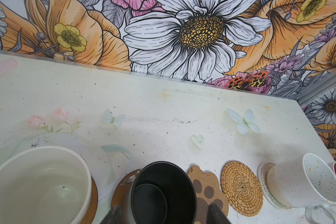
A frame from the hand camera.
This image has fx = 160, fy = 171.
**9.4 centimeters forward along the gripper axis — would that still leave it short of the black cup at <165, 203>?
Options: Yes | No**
Yes

